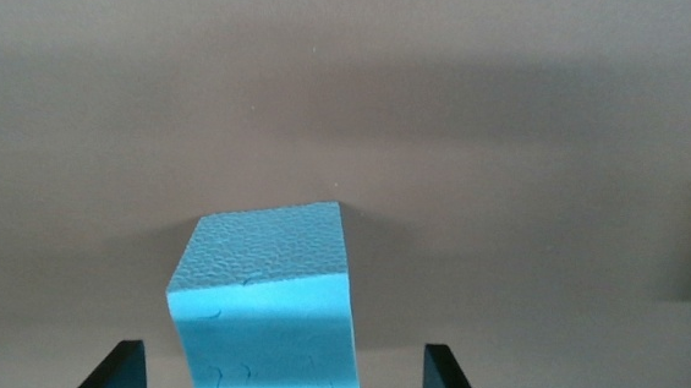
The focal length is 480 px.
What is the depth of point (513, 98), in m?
0.188
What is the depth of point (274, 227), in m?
0.185
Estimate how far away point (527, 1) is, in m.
0.176
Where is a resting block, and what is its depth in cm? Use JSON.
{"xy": [258, 290], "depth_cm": 14.7}
